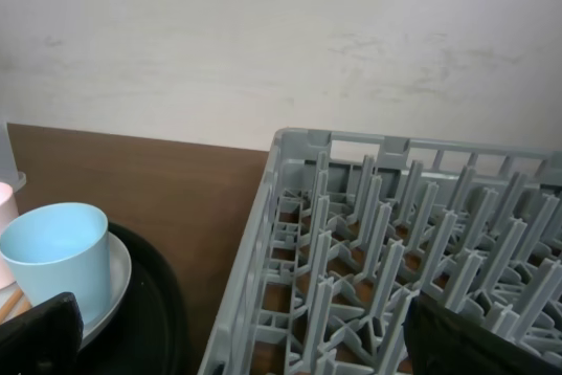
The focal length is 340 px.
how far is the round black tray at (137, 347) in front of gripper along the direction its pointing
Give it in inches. 4.7in.
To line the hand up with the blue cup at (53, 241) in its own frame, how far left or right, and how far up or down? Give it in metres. Left: 0.161m and down: 0.090m.
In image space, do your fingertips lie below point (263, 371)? No.
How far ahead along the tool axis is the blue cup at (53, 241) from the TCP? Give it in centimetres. 17.1cm.
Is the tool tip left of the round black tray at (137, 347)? No.
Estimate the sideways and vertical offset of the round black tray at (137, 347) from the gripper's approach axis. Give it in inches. Left: 3.3in and down: 6.2in.
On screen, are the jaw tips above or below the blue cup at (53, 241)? Below.
